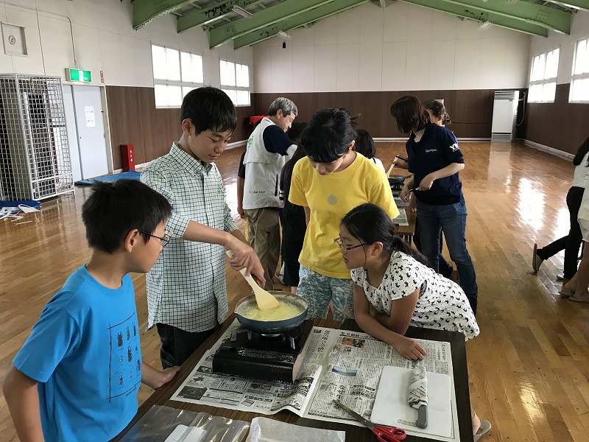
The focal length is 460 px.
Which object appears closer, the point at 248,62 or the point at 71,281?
the point at 71,281

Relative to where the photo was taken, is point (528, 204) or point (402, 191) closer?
point (402, 191)

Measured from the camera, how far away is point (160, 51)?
36.7 ft

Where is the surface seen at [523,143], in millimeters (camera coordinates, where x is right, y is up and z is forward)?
(7603, 2583, 15180)

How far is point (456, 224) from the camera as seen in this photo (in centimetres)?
292

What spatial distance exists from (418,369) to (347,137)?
942 millimetres

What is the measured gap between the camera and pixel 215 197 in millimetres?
1727

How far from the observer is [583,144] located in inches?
131

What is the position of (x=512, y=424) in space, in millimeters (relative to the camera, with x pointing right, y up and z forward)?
(996, -929, 2082)

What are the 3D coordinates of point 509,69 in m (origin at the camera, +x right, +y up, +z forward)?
(7.28, 5.13, 15.48)

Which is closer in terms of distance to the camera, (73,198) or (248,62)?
(73,198)

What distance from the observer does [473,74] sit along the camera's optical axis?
15.7 meters

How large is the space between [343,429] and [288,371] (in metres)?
0.21

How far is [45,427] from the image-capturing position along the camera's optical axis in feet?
3.48

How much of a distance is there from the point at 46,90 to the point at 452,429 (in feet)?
25.5

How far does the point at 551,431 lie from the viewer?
6.65 feet

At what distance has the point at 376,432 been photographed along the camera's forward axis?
101cm

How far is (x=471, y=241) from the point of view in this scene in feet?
15.9

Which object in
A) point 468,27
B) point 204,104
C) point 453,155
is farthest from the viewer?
point 468,27

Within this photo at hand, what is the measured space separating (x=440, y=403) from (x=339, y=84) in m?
16.7

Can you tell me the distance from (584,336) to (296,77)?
51.2 ft

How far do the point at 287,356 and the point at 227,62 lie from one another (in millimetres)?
15259

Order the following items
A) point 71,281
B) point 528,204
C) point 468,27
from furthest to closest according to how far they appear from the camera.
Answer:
point 468,27
point 528,204
point 71,281
